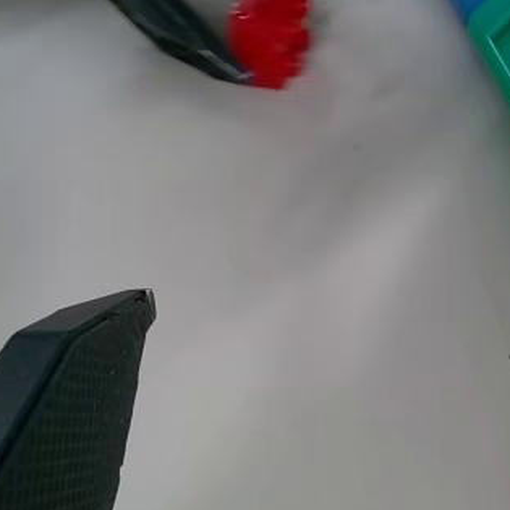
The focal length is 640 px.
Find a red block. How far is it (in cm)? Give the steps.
Location: (267, 29)
Opposite edges: (229, 30), (310, 30)
Span in the image = 310 - 229 = 81 px
True span ~ 3.1 cm
Distance = focal length * true span / span in the image = 640 * 3.1 / 81 = 24.5 cm
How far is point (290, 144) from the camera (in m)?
0.248
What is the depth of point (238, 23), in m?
0.238
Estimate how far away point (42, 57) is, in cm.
27.2
